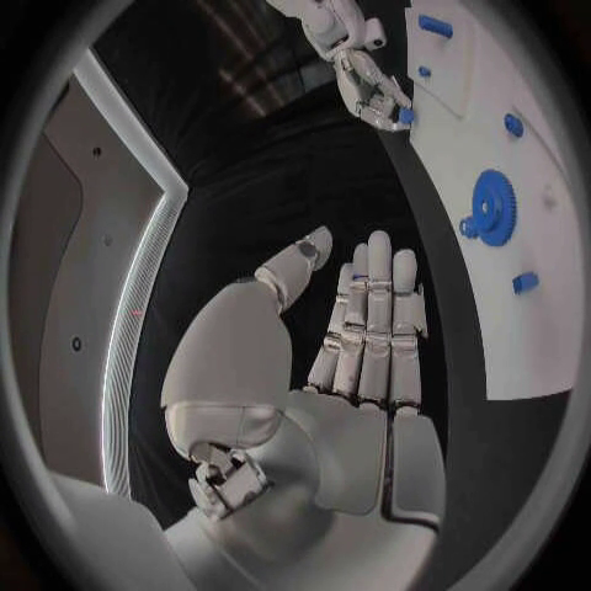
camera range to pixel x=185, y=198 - 135.2 cm.
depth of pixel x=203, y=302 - 78.3 cm.
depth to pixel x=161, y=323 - 86.0 cm.
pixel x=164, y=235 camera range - 116.3 cm.
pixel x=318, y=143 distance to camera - 93.3 cm.
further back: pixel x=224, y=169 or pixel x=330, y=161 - Pixel x=224, y=169.
